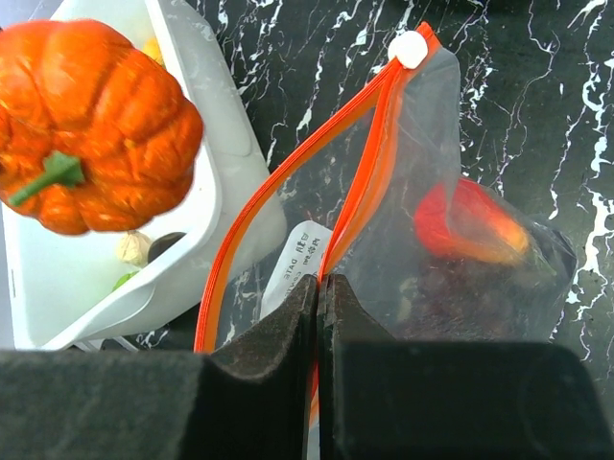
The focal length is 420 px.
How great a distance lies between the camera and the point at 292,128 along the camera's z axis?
49.5 centimetres

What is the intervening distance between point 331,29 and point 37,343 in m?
0.47

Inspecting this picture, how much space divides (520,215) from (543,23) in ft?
0.58

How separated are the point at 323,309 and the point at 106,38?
0.370 ft

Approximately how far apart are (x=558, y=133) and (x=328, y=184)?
22.5 centimetres

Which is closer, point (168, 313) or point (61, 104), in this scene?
point (61, 104)

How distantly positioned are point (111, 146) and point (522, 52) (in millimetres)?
362

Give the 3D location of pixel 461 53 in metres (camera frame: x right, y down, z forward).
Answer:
(0.151, -0.172, 0.392)

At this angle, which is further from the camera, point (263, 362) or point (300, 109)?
point (300, 109)

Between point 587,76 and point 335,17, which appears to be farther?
point 335,17

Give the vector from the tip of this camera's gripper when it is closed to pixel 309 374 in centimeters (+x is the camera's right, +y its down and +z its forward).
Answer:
(-0.4, 2.2, -3.2)

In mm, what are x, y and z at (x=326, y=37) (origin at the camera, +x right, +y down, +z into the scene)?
(24, -226, 490)

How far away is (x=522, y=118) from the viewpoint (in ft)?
1.15

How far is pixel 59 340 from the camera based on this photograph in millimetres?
428

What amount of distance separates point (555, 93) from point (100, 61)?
1.142ft

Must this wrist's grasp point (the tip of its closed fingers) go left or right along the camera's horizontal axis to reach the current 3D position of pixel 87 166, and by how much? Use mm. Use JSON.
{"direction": "left", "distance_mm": 79}

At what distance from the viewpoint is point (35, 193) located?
0.490 feet

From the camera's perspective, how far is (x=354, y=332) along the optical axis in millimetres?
90

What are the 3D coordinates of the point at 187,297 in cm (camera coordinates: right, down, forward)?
(-13.0, 7.5, 47.0)

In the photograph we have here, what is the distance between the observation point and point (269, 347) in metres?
0.08

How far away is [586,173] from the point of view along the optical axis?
0.31 metres

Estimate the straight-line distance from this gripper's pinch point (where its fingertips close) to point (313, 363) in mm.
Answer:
33

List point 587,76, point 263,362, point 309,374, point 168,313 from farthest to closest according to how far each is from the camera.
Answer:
point 168,313 → point 587,76 → point 309,374 → point 263,362

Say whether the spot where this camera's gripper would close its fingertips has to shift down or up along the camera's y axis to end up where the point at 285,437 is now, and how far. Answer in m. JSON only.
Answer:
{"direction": "down", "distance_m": 0.018}

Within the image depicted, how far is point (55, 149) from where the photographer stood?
143mm

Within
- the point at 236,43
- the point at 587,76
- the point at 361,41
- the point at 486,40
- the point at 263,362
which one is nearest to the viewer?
the point at 263,362

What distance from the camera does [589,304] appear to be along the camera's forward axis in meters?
0.30
